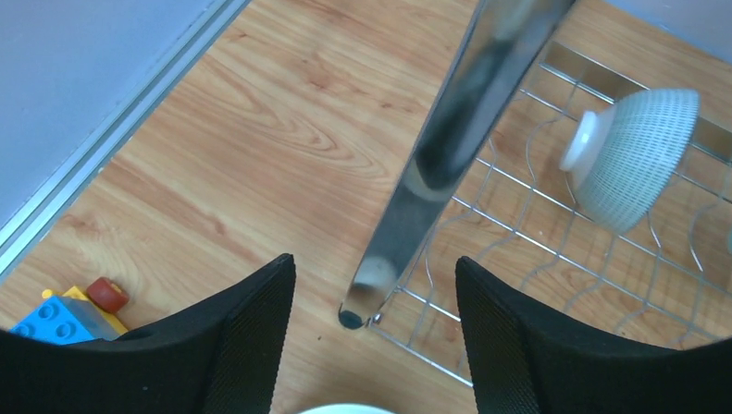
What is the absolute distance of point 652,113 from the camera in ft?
0.831

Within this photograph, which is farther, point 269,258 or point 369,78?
point 369,78

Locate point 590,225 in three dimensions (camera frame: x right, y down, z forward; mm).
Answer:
(210, 17, 367)

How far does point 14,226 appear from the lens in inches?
13.73

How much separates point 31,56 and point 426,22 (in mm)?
350

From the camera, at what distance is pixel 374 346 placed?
314mm

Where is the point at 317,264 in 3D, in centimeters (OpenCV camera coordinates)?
(-4.0, 4.8, 33.2)

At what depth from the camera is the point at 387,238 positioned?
7.36 inches

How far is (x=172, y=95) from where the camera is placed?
1.214 ft

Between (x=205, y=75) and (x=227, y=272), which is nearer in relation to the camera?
(x=227, y=272)

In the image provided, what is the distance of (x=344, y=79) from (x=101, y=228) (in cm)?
24.9

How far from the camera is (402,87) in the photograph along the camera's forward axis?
39.6cm

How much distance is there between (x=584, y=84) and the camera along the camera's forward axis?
41.7cm

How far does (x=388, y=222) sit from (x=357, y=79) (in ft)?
0.823

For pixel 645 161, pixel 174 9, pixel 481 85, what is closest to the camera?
pixel 481 85

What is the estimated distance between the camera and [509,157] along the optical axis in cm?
38.2

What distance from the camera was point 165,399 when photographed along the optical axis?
0.194 ft

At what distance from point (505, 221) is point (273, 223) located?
0.206 meters

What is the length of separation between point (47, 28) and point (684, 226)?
0.575 meters

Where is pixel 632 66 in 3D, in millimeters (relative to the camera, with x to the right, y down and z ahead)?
(295, -156, 433)

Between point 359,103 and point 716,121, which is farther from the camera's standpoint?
point 716,121

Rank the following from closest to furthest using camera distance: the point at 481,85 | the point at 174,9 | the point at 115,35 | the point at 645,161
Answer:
the point at 481,85 → the point at 645,161 → the point at 115,35 → the point at 174,9

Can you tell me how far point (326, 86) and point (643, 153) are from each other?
10.62 inches
